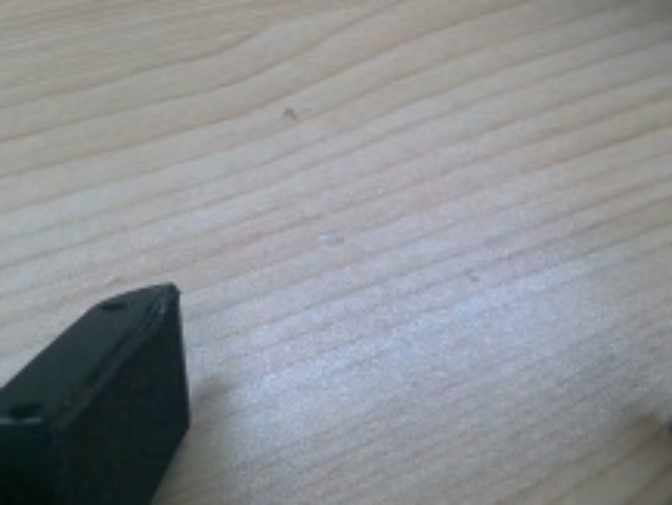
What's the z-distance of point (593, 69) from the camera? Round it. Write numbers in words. Fourteen centimetres
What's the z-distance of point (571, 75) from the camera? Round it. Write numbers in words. Fourteen centimetres
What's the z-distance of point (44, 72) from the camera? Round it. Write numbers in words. Fourteen centimetres
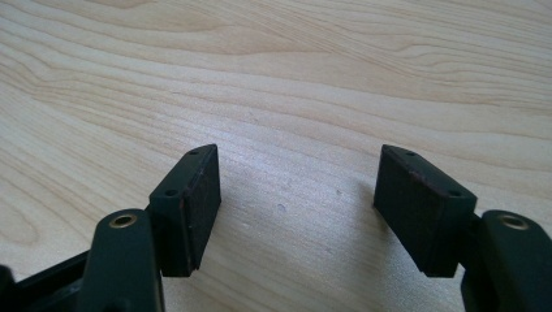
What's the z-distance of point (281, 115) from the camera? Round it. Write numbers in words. Twelve centimetres
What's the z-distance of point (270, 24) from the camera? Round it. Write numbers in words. Fifteen centimetres
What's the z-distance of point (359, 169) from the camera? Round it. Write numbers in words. Eleven centimetres
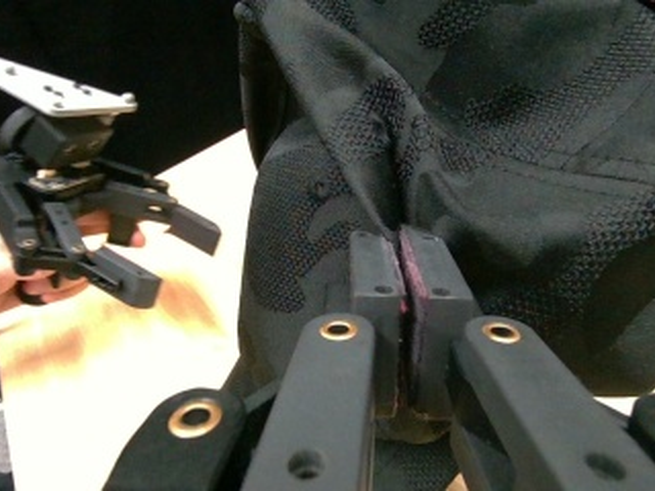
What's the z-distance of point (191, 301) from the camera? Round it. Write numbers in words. Thirty-eight centimetres
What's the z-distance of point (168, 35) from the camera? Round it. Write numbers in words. Eighty-six centimetres
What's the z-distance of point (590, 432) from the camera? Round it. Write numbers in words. Five centimetres
